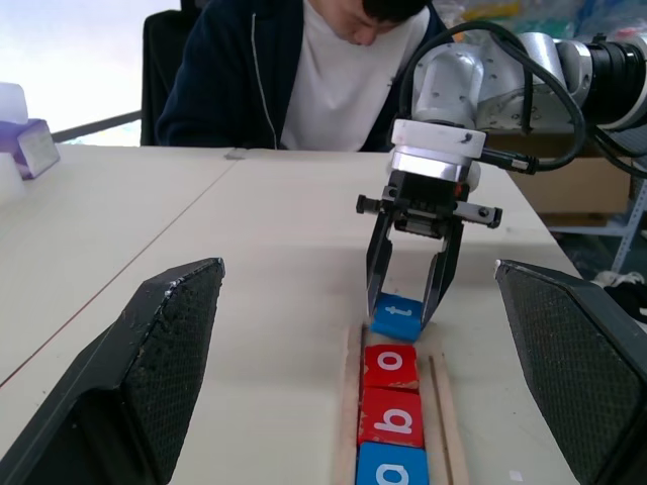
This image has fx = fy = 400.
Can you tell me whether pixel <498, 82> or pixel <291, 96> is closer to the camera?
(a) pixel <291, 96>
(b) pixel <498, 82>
b
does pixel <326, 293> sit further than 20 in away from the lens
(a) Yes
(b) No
b
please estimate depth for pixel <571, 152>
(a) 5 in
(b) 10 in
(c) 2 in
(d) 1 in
b
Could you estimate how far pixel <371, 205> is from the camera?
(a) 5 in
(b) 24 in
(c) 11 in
c
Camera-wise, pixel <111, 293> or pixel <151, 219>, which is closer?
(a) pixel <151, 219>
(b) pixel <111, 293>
b
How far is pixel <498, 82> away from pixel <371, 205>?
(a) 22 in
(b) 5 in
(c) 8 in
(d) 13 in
b
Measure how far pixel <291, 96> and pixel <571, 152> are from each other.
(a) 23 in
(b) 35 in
a
